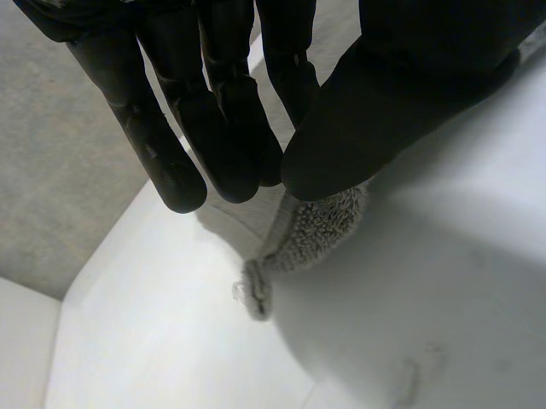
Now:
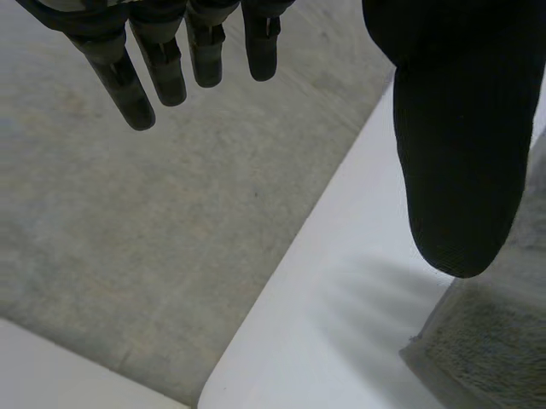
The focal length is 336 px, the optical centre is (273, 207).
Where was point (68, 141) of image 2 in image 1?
out of view
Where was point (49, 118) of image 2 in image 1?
out of view
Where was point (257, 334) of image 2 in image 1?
[123, 229]
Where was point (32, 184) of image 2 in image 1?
out of view
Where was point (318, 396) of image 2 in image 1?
[153, 260]
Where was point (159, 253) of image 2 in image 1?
[20, 146]
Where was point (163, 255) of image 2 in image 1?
[25, 148]
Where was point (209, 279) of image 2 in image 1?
[80, 178]
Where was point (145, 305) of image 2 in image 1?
[4, 199]
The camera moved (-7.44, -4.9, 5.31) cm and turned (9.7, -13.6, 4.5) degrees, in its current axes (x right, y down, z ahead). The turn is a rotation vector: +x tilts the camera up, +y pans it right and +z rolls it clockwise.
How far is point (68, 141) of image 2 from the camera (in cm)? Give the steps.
Match in image 1: out of view, so can't triangulate
Depth ≈ 50.0 cm
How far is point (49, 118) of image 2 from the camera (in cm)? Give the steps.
Match in image 1: out of view, so can't triangulate
Depth ≈ 49.2 cm
